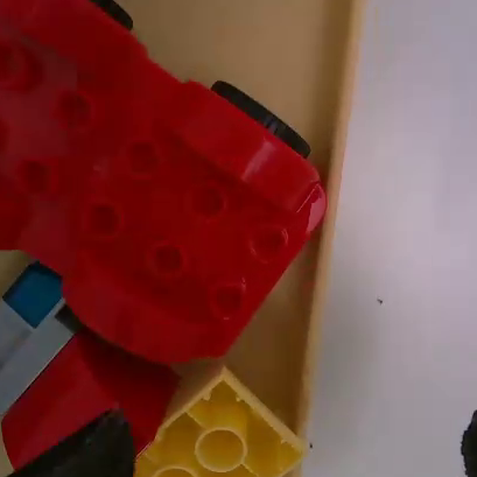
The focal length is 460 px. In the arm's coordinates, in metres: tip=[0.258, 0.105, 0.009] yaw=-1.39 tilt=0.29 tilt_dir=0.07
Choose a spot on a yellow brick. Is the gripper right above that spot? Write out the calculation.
Yellow brick: at (215, 456)
Going straight down, the gripper lands at: (289, 369)
Gap right in the picture ≈ -0.020 m
Gap up in the picture ≈ -0.016 m
Picture right, in the arm's axes = (cos(yaw), sin(yaw)) = (cos(-1.39), sin(-1.39)) = (0.180, -0.984)
Picture up, in the arm's axes = (-sin(yaw), cos(yaw)) = (0.984, 0.180)
Move = gap right × picture right + gap up × picture up = -0.020 × (0.180, -0.984) + (-0.016) × (0.984, 0.180) = (-0.019, 0.017) m
Goal = tip + move = (0.258, 0.105) + (-0.019, 0.017) = (0.239, 0.122) m
Length of the move = √((-0.019)² + 0.017²) = 0.025 m
Lined up (within 0.02 m)? 0.025 ≥ 0.02, so no
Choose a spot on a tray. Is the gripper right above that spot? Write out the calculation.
Tray: at (331, 203)
Going straight down, the gripper lands at: (289, 369)
Gap right in the picture ≈ 0.010 m
Gap up in the picture ≈ 0.047 m
Picture right, in the arm's axes = (cos(yaw), sin(yaw)) = (cos(-1.39), sin(-1.39)) = (0.180, -0.984)
Picture up, in the arm's axes = (-sin(yaw), cos(yaw)) = (0.984, 0.180)
Move = gap right × picture right + gap up × picture up = 0.010 × (0.180, -0.984) + 0.047 × (0.984, 0.180) = (0.048, -0.001) m
Goal = tip + move = (0.258, 0.105) + (0.048, -0.001) = (0.306, 0.104) m
Length of the move = √(0.048² + (-0.001)²) = 0.048 m
Lined up (within 0.02 m)? 0.048 ≥ 0.02, so no
